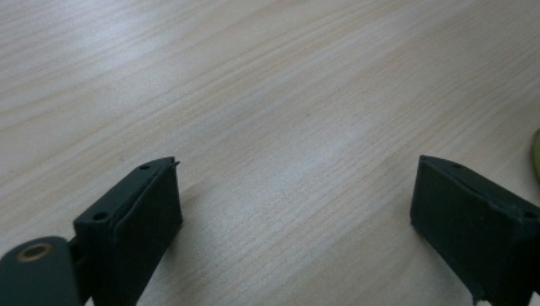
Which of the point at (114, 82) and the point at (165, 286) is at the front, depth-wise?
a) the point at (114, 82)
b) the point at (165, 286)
b
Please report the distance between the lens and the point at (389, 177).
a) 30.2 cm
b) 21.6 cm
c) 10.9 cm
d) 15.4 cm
c
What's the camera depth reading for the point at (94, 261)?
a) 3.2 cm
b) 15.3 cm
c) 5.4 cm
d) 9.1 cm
c
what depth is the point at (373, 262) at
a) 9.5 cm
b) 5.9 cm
a
